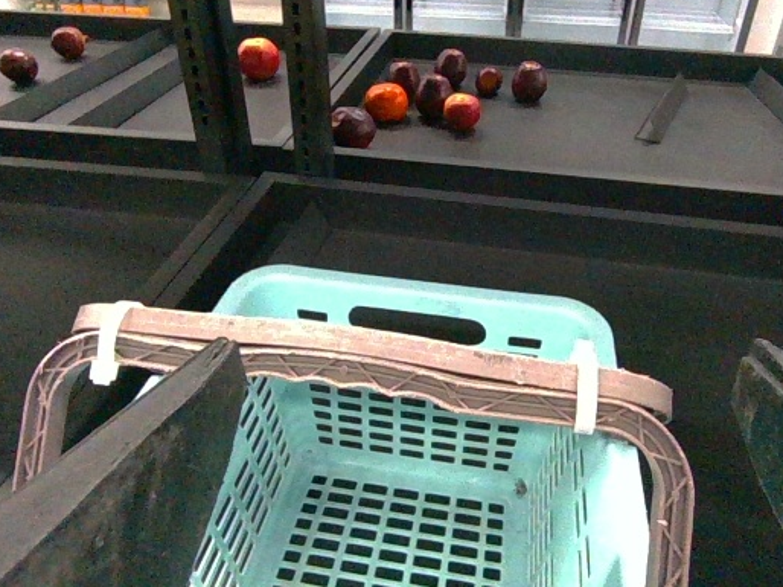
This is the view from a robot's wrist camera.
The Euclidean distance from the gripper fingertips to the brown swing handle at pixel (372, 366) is 159 mm.
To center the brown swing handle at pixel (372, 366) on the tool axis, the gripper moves 33 mm left and 107 mm down.
